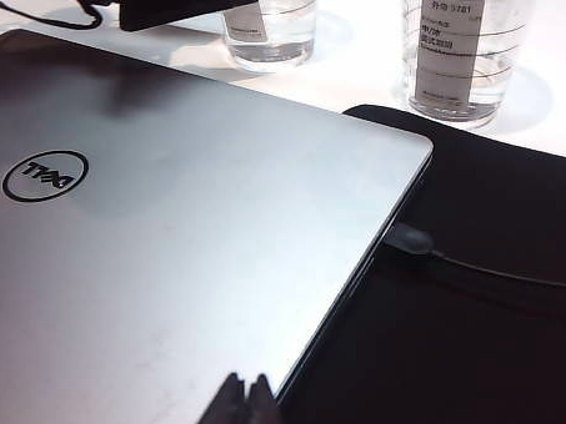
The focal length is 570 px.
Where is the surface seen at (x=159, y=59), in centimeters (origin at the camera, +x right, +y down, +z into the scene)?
(-9.1, -11.2, 41.4)

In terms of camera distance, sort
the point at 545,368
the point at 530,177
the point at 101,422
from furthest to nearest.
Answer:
the point at 530,177
the point at 545,368
the point at 101,422

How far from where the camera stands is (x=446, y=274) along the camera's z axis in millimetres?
245

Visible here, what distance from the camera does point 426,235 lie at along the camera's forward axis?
0.249 metres

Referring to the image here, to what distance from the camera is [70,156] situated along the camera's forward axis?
29.2 cm

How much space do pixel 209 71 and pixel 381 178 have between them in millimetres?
184

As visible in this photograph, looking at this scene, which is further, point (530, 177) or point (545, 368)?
point (530, 177)

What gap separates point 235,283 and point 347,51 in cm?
24.6

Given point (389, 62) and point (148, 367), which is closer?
point (148, 367)

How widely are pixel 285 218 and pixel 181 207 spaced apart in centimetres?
4.8

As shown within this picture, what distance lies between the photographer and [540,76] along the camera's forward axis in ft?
1.223

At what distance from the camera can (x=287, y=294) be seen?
22.1 cm

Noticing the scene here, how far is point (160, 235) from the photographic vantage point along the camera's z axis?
0.813ft

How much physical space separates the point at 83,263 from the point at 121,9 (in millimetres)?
171

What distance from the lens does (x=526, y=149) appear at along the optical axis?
30.7 centimetres

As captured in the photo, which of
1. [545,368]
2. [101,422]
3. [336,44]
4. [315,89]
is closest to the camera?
[101,422]

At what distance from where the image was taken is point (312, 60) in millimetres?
404

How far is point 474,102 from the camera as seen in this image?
31.9cm

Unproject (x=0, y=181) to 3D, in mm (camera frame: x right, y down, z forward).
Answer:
(-136, -15, 281)

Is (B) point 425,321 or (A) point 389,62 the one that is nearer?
(B) point 425,321

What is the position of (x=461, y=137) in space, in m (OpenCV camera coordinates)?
(0.101, -0.042, 0.316)

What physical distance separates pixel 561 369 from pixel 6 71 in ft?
1.147

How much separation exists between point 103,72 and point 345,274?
22.0cm
